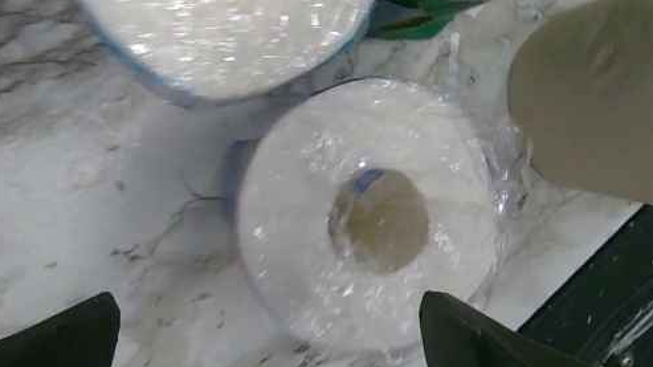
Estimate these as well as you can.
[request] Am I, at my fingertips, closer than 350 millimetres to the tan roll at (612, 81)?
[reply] yep
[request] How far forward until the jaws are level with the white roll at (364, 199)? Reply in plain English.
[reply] 52 millimetres more.
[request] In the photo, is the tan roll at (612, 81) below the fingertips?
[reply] Nope.
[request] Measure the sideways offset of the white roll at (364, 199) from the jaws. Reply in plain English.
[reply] Approximately 33 millimetres to the right.
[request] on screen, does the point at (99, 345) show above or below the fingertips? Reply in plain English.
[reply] In the picture, the point at (99, 345) is below the fingertips.
